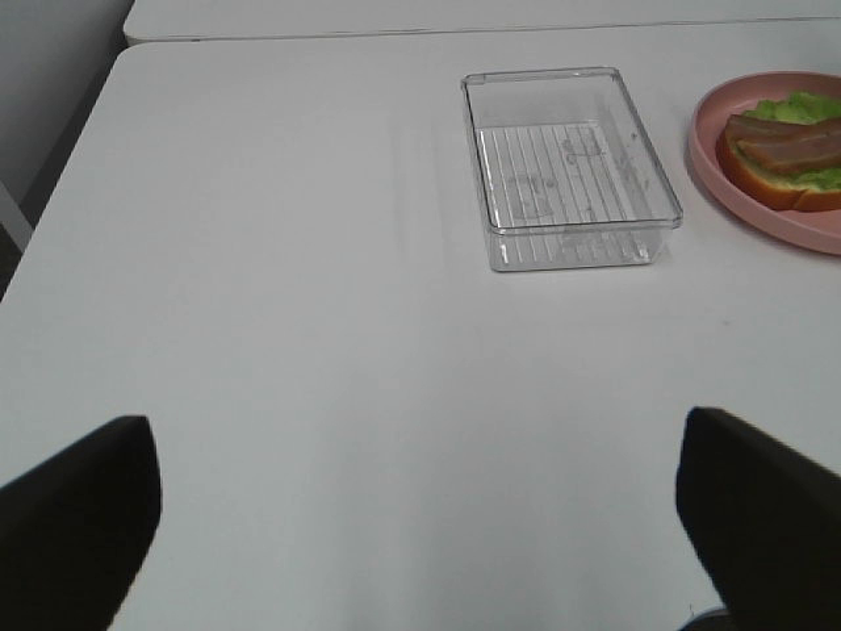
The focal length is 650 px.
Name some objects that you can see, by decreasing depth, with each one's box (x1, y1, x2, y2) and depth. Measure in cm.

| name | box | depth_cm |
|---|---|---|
| sandwich | [716, 92, 841, 212] | 50.5 |
| pink plate | [689, 71, 841, 255] | 46.6 |

